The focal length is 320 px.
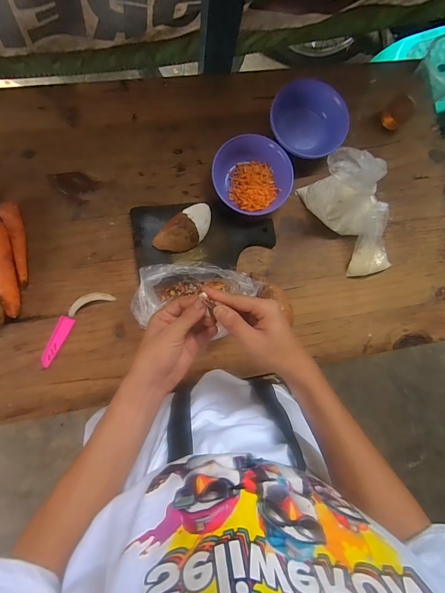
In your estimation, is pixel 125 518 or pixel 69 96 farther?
pixel 69 96

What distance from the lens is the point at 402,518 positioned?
0.335 metres

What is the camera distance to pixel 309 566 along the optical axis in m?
0.211

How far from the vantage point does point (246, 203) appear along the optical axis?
623 millimetres

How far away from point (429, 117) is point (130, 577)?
95.6 centimetres

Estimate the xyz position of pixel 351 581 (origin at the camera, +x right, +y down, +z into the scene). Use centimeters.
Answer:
(8.4, 18.6, 21.1)

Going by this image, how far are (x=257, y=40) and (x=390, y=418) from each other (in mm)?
1658

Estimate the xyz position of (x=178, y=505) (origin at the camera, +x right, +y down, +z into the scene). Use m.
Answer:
(-0.034, 0.160, 0.247)

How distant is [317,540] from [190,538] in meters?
0.092

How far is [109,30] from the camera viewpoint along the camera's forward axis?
0.763 meters

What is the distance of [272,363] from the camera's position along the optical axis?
369mm

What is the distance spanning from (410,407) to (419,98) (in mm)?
1539

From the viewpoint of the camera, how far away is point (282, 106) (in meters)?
0.637

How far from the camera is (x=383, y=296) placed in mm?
676

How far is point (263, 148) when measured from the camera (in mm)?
591

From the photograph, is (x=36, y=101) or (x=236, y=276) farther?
(x=36, y=101)

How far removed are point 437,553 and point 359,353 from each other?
1.265ft

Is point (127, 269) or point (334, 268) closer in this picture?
point (127, 269)

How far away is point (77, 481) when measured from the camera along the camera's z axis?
0.328 m

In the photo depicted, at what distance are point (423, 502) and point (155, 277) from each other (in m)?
2.068

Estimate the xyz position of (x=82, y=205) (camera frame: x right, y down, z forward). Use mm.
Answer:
(-263, -170, 605)

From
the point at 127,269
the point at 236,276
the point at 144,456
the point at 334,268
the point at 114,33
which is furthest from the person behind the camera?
the point at 114,33

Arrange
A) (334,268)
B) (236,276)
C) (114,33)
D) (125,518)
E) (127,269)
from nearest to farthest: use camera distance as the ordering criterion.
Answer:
1. (125,518)
2. (236,276)
3. (127,269)
4. (334,268)
5. (114,33)
